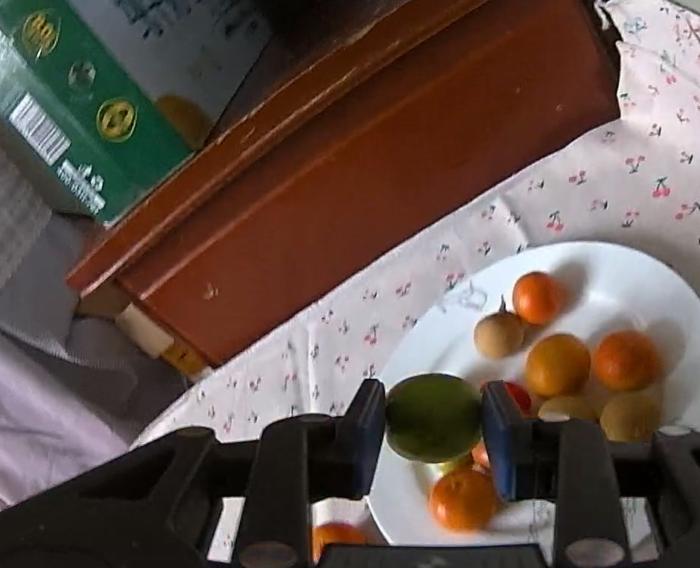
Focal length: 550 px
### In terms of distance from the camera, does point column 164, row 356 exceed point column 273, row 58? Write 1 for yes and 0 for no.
1

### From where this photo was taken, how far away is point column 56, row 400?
23.4 in

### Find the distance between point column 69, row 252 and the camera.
27.5 in

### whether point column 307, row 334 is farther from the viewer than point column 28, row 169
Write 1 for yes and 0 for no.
0

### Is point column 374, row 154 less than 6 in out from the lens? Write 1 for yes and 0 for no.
0

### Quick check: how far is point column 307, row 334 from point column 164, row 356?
12.0 in

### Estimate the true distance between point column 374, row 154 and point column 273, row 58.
6.0 in

